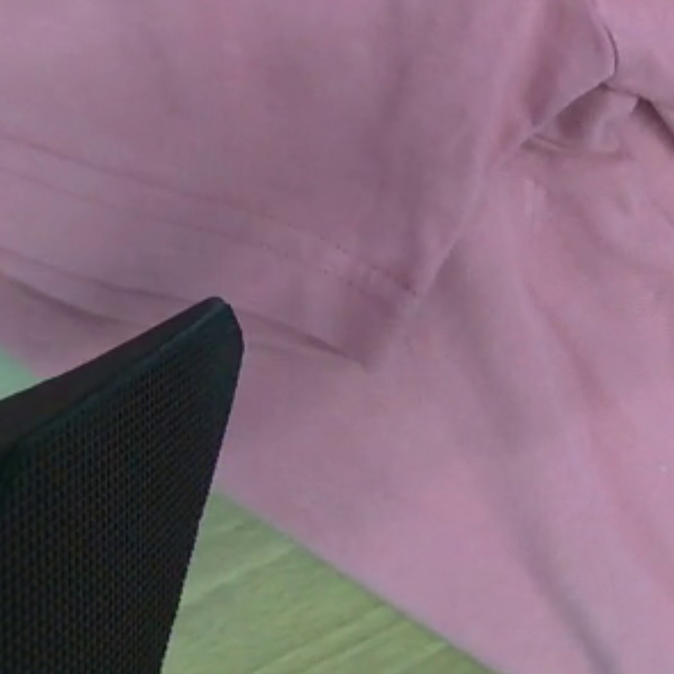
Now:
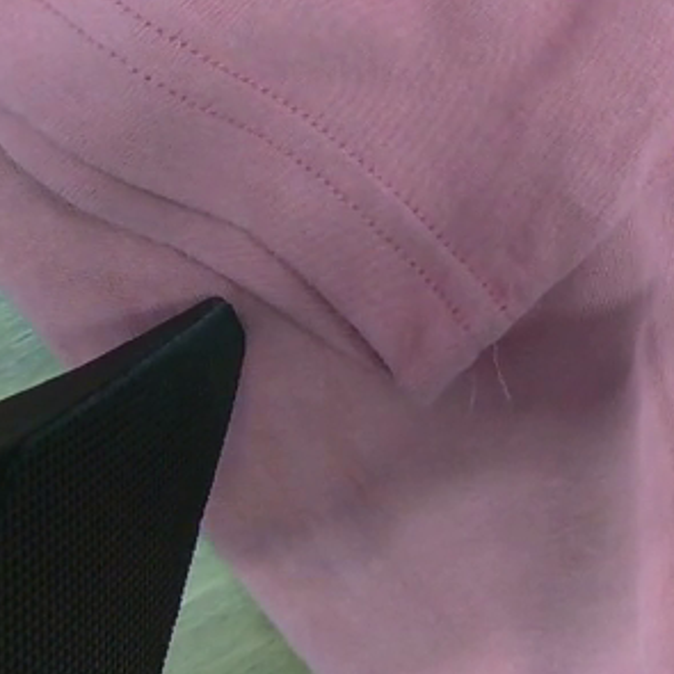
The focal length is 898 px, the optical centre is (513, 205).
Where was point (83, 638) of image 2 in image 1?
on the gripper
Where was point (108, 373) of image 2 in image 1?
on the gripper
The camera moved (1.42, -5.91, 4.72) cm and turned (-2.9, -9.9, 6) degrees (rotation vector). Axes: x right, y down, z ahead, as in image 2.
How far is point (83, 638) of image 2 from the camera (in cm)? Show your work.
In image 1: it moves with the camera, so can't triangulate
Depth ≈ 9.7 cm
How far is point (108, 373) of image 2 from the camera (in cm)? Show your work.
In image 1: it moves with the camera, so can't triangulate
Depth ≈ 10.9 cm
